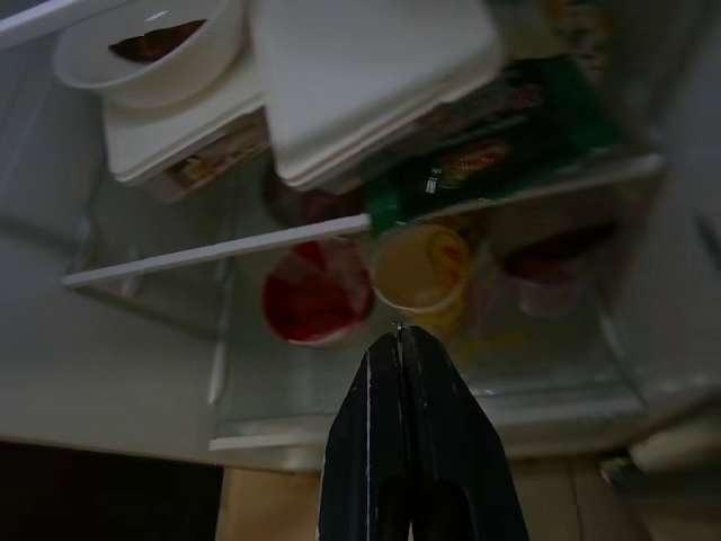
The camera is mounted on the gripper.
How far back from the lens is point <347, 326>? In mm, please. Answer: I'd say 478 millimeters.
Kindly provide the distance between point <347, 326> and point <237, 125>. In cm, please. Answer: That's roughly 23.2 centimeters.
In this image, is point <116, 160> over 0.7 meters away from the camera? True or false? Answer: false
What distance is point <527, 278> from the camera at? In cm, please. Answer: I'd estimate 41.0 centimeters.
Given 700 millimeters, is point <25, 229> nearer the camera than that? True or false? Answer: true
